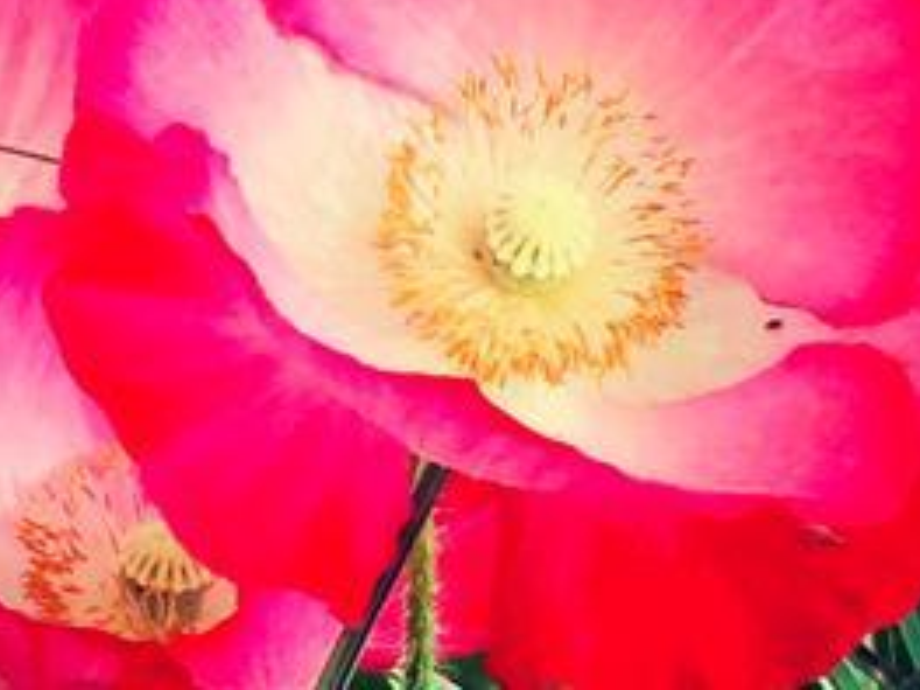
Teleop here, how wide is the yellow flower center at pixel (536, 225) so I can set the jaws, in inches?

1.0 inches

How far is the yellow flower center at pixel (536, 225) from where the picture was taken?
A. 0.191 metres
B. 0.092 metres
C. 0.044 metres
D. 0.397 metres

D

